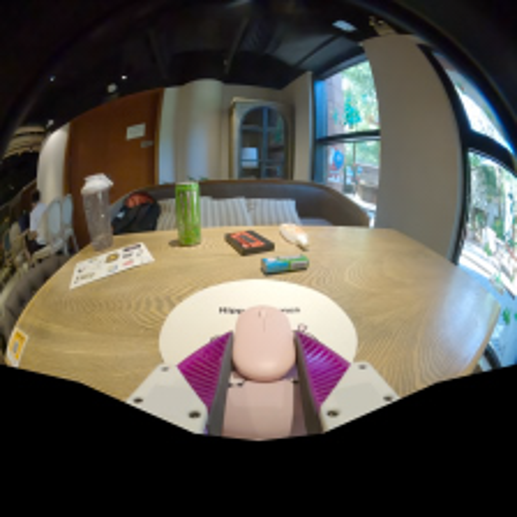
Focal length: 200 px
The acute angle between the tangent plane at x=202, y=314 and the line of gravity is 89°.
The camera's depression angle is 25°.
